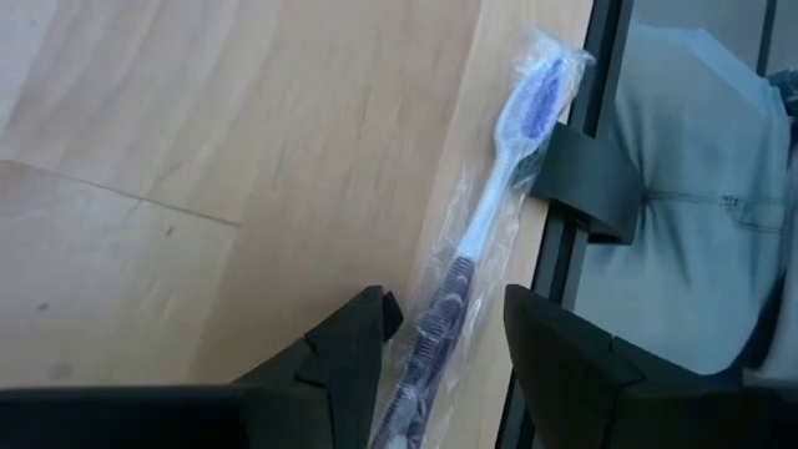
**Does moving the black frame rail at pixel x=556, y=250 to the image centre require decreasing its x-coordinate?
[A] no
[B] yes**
B

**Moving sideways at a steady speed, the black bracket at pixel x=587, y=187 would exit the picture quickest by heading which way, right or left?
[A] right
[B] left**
A

